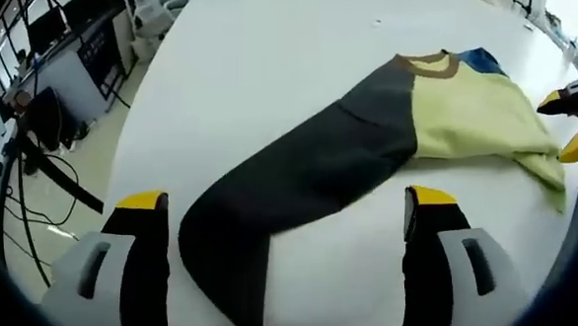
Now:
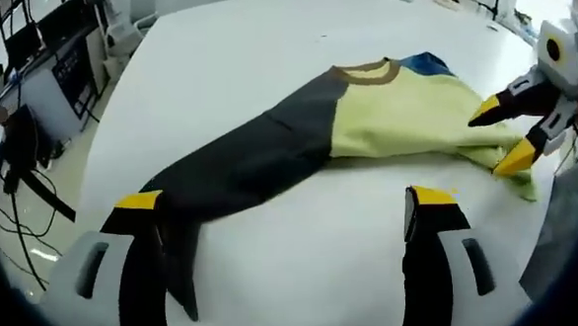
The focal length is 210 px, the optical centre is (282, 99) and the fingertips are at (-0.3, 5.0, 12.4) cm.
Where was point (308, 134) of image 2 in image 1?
[387, 130]
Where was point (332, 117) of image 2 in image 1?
[410, 111]
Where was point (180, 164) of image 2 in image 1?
[247, 164]
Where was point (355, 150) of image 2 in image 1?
[436, 151]
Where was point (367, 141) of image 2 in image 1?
[448, 141]
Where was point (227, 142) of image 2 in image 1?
[299, 136]
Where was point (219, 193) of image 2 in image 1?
[294, 198]
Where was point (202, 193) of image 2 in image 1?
[275, 199]
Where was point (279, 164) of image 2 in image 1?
[359, 163]
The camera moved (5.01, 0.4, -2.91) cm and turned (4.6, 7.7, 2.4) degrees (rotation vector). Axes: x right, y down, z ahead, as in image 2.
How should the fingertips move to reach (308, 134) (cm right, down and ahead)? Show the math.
In image 1: (387, 130)
Lens distortion: too large to triangulate
Depth ~ 22.2 cm
Right of the camera = (x - centre x) * depth / focal length = (308 - 282) * 22.2 / 210 = 2.7 cm
Down from the camera = (y - centre y) * depth / focal length = (134 - 99) * 22.2 / 210 = 3.7 cm
From the fingertips = (right, down, depth) - fingertips = (2.7, 3.7, 22.2) - (-0.3, 5.0, 12.4) = (3.0, -1.3, 9.8) cm
Would the fingertips close on that exact spot? no
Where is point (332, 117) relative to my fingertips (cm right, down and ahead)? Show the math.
In image 1: (410, 111)
Lens distortion: too large to triangulate
Depth ~ 23.7 cm
Right of the camera ~ 5.8 cm
Down from the camera ~ 2.1 cm
From the fingertips = (right, down, depth) - fingertips = (5.8, 2.1, 23.7) - (-0.3, 5.0, 12.4) = (6.1, -2.9, 11.3) cm
Would the fingertips close on that exact spot? no
